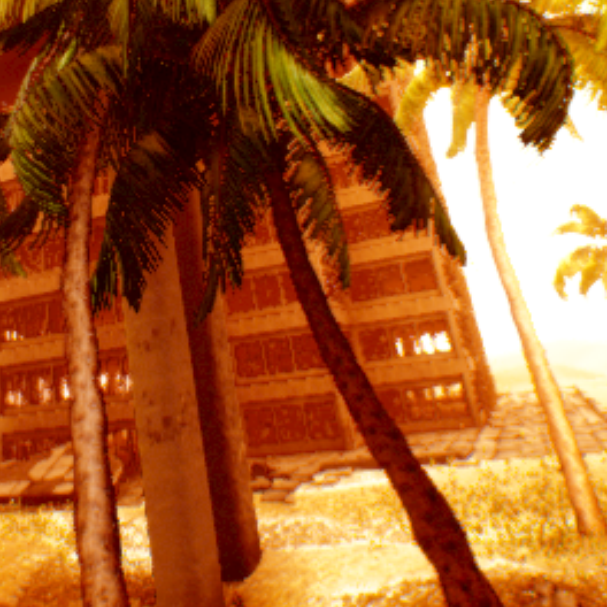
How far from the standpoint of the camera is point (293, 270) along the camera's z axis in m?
9.40

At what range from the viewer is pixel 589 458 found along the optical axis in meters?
27.6

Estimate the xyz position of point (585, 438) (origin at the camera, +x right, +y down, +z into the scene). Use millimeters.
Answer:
(9582, 4337, 31137)

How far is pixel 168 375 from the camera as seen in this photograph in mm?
17572

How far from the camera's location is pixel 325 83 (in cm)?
528

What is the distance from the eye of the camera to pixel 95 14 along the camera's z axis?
9.24 metres

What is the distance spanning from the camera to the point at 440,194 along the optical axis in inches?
2144

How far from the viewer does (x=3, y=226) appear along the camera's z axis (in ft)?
35.1

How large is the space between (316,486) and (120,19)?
21.5 metres

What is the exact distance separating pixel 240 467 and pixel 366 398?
509 inches

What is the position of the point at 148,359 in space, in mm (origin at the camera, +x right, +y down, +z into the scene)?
(-3714, 1273, 17560)

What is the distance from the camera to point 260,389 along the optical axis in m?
36.4

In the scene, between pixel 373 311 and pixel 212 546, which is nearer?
pixel 212 546

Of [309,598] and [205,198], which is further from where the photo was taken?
[309,598]

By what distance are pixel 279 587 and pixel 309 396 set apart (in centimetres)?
1672

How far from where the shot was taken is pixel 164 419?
686 inches

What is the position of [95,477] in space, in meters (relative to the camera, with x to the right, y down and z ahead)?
(-1.85, 1.48, 6.61)

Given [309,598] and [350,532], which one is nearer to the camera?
[309,598]

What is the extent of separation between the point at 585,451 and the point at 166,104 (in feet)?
73.3

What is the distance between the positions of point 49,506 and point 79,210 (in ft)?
73.7

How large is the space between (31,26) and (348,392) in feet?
20.4

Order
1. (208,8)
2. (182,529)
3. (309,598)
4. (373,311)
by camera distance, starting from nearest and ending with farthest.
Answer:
(208,8)
(182,529)
(309,598)
(373,311)

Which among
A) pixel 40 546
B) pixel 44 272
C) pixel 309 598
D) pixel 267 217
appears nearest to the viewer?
pixel 309 598
